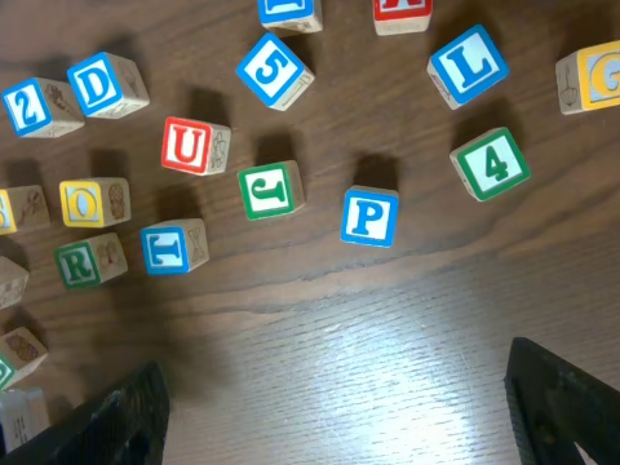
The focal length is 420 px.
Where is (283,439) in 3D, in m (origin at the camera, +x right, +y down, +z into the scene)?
(-0.020, 0.156, 0.315)

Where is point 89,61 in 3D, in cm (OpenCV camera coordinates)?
(-13.2, -10.3, 25.5)

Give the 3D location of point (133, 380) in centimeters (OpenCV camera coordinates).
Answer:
(-3.4, 2.9, 8.3)

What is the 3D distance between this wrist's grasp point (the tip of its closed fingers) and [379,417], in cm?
22.7

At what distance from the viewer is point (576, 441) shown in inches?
2.72

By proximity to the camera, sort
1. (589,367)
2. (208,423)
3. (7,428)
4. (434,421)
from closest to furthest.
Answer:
(7,428), (589,367), (434,421), (208,423)

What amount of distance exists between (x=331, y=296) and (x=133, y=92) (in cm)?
18.3

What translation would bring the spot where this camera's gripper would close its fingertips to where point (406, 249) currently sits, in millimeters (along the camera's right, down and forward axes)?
(59, -23, 173)

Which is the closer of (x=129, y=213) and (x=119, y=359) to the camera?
(x=129, y=213)

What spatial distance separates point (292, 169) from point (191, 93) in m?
0.09

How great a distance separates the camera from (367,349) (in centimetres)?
28.7

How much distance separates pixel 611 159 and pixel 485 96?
81mm

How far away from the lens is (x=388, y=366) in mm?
286

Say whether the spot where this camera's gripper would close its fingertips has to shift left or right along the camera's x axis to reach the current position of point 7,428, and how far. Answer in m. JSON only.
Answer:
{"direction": "left", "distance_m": 0.156}

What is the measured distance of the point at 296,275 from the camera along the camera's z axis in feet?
0.94

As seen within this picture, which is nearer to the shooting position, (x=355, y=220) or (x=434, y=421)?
(x=355, y=220)

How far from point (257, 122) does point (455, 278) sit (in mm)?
162

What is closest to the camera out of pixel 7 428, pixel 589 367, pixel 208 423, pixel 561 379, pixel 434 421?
pixel 561 379

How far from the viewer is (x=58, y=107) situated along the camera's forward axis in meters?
0.28

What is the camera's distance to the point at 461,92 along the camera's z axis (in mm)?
215

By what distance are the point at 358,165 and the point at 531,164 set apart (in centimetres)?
10.3

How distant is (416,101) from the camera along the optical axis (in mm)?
249

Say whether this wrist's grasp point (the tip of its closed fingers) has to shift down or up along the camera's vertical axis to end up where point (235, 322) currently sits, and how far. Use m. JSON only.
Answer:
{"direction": "down", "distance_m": 0.030}

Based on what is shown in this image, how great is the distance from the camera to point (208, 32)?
0.27 meters

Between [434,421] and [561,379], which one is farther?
[434,421]

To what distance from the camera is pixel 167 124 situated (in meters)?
0.25

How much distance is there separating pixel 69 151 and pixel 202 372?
0.616ft
